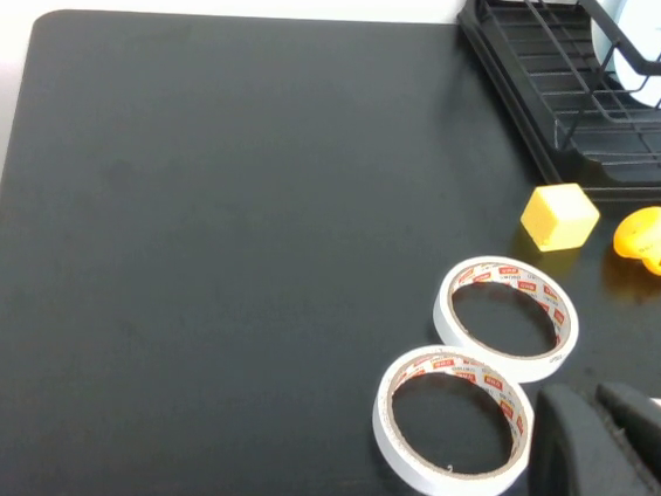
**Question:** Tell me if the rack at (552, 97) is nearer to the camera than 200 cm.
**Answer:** yes

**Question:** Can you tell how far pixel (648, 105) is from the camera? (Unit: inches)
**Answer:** 27.2 in

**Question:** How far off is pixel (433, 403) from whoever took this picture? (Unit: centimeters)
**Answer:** 43.1 cm

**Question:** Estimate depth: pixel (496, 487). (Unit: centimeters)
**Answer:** 38.8 cm

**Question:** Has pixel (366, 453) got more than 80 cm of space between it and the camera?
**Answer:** no

